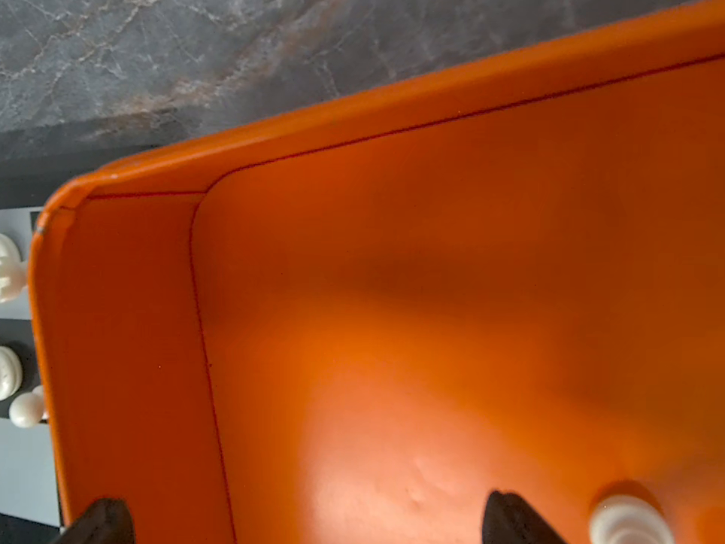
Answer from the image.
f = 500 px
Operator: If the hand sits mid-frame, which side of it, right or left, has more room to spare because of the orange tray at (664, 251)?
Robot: Left.
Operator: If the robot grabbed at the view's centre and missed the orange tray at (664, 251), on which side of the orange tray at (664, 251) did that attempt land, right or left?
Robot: Left.
